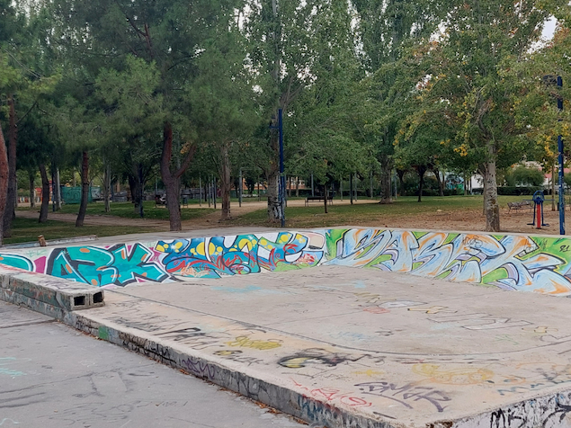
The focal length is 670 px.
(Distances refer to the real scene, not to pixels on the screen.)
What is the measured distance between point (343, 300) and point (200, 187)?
5403 centimetres

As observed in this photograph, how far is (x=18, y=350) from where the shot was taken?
7.25 meters

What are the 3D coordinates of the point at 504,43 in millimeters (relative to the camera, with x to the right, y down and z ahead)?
(5965, -4639, 17719)

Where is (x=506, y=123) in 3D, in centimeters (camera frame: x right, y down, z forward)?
(629, -257, 1853)

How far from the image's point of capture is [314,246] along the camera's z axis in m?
16.1

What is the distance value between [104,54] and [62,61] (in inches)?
72.0

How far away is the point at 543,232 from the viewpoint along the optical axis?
19.2m

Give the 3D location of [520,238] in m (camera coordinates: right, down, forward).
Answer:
(4.02, 0.42, 11.14)

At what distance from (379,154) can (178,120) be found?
18.3 metres

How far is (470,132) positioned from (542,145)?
2083 mm

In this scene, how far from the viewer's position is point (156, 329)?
7.29 m

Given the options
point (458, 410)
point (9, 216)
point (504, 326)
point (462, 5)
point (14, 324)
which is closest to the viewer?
point (458, 410)

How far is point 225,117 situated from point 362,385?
18.6m

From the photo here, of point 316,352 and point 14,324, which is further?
point 14,324

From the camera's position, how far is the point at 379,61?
3517 cm

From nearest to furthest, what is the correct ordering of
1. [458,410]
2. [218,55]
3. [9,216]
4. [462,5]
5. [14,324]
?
[458,410] < [14,324] < [462,5] < [218,55] < [9,216]

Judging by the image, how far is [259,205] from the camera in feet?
156

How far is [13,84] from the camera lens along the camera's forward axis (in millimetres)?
21714

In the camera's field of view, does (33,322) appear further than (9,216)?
No

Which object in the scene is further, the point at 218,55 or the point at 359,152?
the point at 359,152

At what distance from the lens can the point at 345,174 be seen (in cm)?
3851

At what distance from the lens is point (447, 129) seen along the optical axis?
19885mm

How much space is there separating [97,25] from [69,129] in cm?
372
